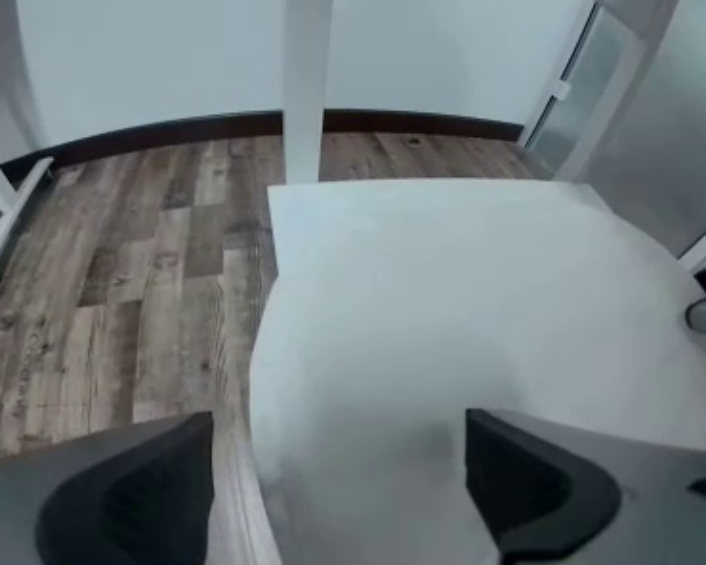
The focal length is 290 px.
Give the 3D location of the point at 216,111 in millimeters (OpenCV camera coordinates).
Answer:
(-505, -636, 912)

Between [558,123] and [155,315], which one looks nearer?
[155,315]

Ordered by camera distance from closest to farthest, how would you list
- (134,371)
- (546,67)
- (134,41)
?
(134,371), (134,41), (546,67)

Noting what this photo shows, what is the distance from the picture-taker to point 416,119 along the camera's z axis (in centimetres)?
111.5

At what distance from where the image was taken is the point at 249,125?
97.8 cm

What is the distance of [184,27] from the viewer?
0.637 metres

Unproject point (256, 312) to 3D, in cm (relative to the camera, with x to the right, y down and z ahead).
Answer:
(-21.9, 6.8, 63.4)

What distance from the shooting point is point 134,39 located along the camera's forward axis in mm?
606

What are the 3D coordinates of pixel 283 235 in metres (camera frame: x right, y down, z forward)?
(-0.047, -0.032, 0.191)

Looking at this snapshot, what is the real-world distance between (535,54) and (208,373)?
161.6cm

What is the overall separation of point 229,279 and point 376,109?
35.07 inches

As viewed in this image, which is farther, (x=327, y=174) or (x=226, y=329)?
(x=327, y=174)

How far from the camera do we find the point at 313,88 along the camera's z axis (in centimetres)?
16.9

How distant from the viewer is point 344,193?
226 mm

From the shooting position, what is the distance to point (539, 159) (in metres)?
1.239

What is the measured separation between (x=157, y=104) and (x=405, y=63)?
92.9 cm

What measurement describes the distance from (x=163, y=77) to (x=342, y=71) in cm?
63.8

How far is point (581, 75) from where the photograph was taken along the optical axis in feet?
2.882

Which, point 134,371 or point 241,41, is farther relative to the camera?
point 241,41

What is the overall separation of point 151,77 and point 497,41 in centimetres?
128.5

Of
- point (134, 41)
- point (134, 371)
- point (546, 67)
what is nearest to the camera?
point (134, 371)

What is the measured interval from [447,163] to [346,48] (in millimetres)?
574

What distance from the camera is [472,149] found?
3.846ft
